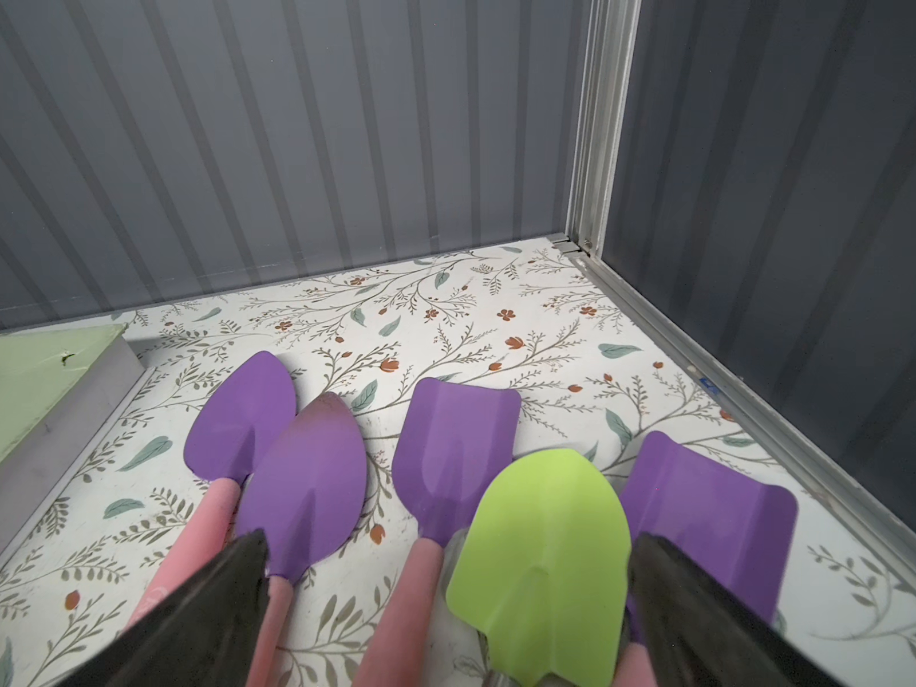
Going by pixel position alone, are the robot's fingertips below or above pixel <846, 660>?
above
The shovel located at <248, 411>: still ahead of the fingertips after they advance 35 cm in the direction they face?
no
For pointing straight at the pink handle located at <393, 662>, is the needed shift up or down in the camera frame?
down
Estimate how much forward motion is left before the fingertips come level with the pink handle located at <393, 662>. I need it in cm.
roughly 1.7 cm
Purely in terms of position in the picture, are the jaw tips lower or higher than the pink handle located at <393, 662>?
higher
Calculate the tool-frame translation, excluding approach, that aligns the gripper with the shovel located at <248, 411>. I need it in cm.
left by 14.8 cm / down by 7.8 cm
